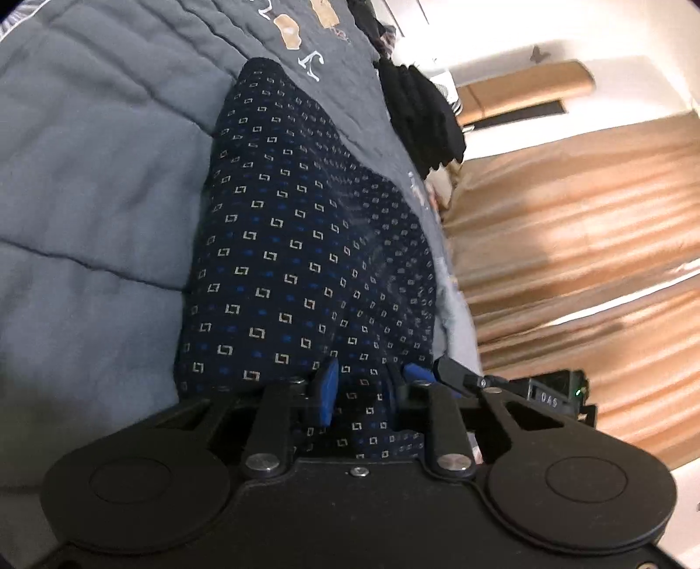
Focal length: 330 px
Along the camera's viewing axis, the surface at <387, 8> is 120.2 cm out.
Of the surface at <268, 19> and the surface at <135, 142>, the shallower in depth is the surface at <135, 142>.
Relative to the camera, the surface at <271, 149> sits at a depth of 15.4 cm.
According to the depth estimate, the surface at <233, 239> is 13.0 cm from the camera.
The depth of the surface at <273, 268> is 13.1 cm.
